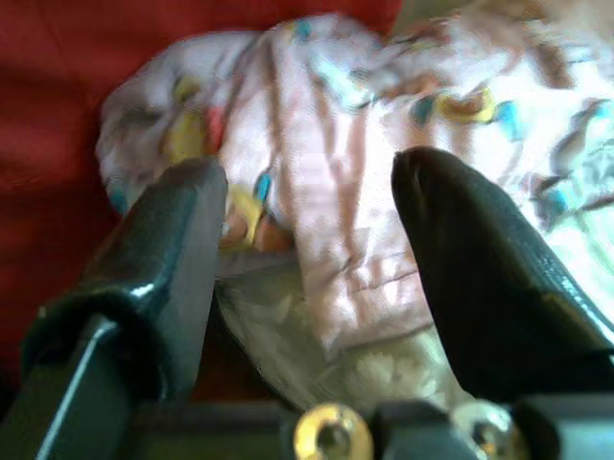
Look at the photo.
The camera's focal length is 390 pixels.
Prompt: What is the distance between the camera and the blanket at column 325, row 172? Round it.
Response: About 15 inches.

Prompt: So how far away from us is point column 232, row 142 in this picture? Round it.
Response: About 15 inches.

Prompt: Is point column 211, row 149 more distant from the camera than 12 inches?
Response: Yes.

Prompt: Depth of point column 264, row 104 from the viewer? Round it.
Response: About 16 inches.

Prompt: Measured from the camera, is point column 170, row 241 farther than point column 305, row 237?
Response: No.

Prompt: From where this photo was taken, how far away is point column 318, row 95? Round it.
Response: About 17 inches.

